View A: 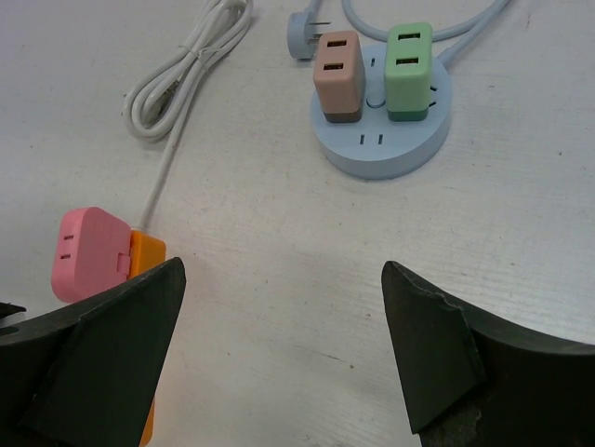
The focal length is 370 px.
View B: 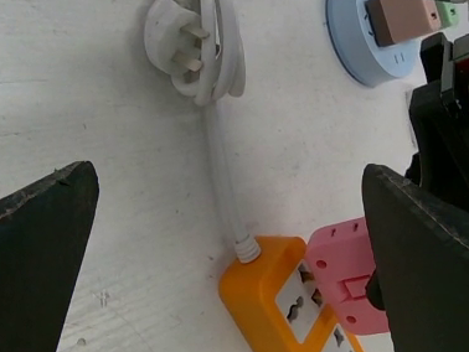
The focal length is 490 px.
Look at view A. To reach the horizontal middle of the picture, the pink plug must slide right.
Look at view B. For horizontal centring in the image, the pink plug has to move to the left.
